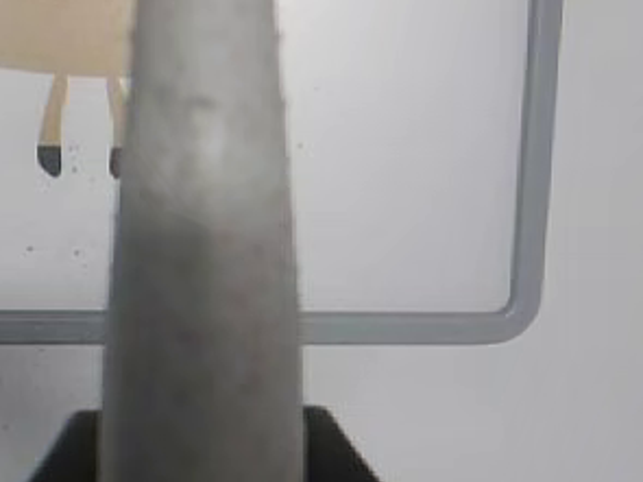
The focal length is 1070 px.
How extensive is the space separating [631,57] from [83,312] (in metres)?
0.145

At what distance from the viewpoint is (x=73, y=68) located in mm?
238

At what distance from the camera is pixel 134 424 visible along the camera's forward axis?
0.292ft

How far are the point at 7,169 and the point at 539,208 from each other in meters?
0.126

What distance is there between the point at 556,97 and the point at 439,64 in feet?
0.100

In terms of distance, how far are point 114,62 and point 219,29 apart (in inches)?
5.78

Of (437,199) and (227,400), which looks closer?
(227,400)

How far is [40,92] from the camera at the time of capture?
0.776ft

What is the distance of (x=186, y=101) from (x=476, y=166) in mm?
172

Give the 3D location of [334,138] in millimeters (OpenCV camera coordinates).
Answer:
(3, -24, 252)

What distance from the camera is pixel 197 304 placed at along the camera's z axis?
90 mm

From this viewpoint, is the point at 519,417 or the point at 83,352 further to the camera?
the point at 519,417

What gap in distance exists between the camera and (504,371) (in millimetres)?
273

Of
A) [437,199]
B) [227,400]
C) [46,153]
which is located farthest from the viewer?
[437,199]

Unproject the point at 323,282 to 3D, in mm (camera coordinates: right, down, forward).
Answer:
(0, 10, 256)

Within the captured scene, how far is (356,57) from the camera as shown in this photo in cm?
25.2

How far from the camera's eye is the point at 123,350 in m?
0.092

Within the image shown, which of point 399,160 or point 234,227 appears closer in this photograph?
point 234,227

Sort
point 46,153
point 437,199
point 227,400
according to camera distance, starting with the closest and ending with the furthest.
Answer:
point 227,400 < point 46,153 < point 437,199

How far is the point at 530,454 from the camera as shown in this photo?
0.277m

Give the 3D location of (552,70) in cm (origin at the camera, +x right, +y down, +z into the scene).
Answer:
(5.4, -4.0, 26.2)

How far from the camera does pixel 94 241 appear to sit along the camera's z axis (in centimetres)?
24.3
